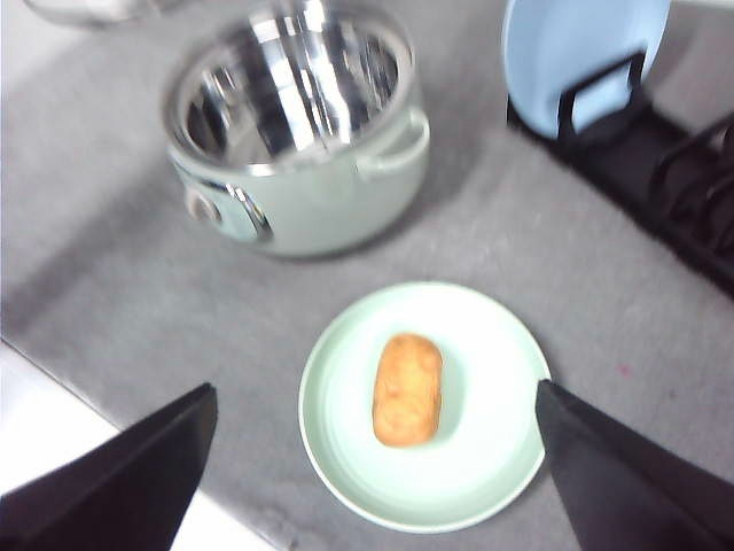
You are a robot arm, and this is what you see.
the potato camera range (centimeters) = 37.6
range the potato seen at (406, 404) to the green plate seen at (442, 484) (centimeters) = 6.8
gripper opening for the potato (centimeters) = 4.9
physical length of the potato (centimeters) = 8.3
